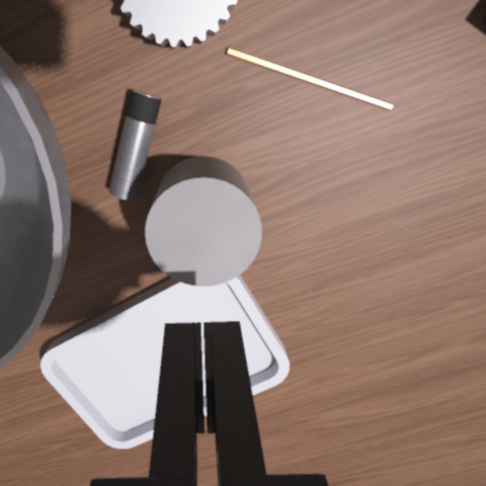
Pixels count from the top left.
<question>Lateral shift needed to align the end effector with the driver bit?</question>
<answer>4.9cm right</answer>
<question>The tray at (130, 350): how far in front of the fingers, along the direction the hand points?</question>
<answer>~8.0cm</answer>
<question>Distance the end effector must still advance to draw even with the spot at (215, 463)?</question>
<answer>~7.8cm</answer>
